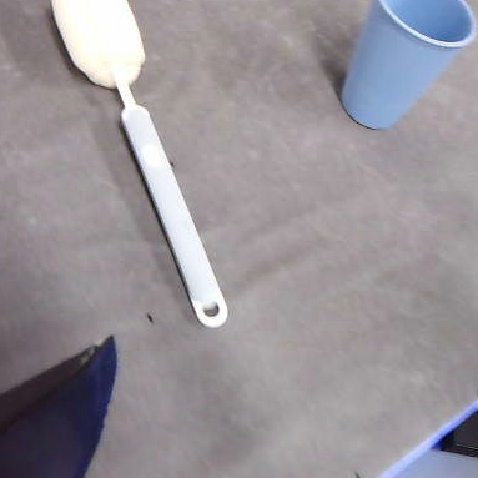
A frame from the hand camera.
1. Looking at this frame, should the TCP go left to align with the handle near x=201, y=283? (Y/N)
Y
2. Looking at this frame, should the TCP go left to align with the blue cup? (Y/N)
N
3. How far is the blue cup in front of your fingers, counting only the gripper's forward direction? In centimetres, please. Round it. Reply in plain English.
Approx. 34 cm.
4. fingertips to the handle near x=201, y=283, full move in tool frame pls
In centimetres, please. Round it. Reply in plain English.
Go 7 cm left, 8 cm down and 21 cm forward.
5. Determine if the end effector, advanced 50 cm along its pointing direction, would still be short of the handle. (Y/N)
N
